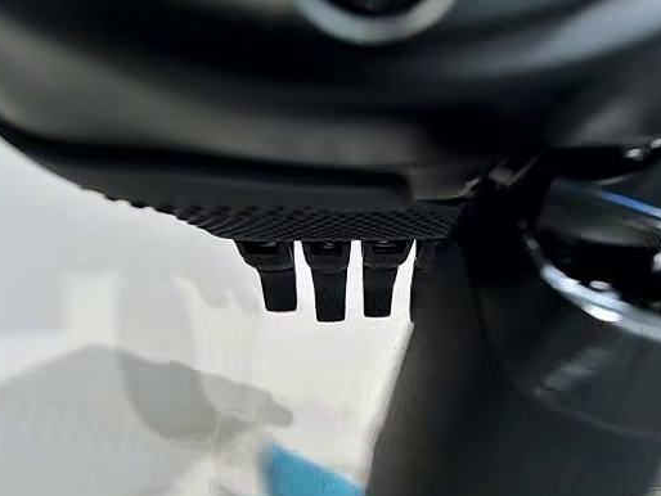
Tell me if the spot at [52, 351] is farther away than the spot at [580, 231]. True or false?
true
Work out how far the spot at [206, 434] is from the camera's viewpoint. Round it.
0.21 meters
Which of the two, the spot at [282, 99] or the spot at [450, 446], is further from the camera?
the spot at [450, 446]
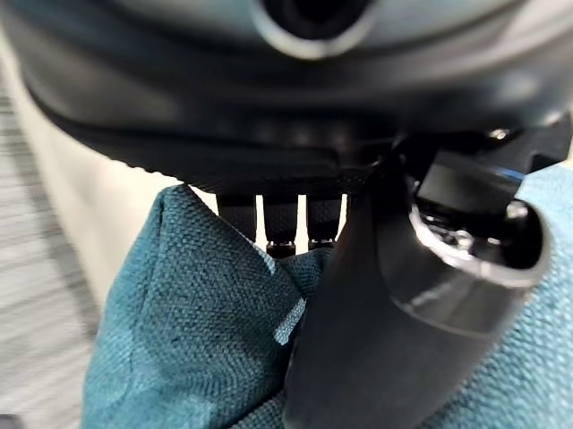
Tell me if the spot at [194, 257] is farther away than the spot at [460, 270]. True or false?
true
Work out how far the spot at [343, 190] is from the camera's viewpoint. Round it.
0.09 meters
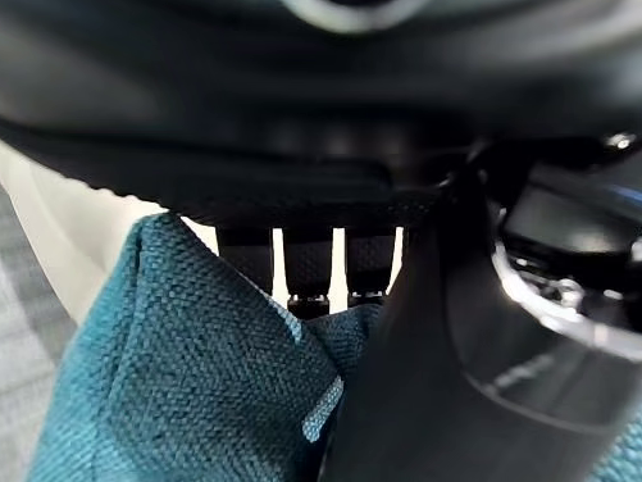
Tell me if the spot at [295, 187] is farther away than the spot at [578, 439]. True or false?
true
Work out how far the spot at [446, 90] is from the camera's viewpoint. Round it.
0.05 meters
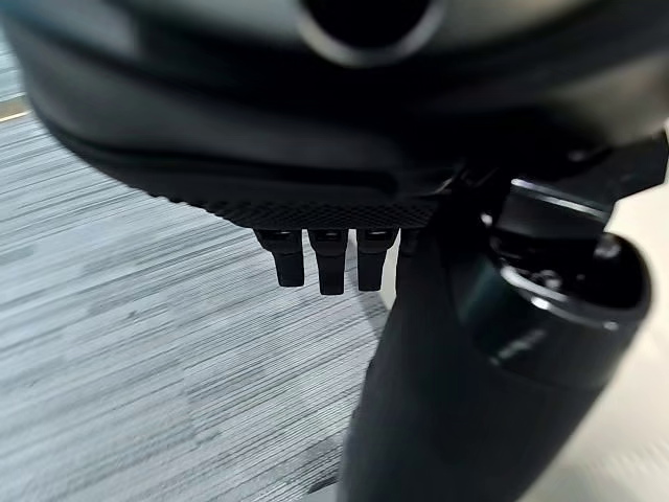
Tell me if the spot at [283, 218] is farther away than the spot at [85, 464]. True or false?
false
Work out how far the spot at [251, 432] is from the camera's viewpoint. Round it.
0.59 meters
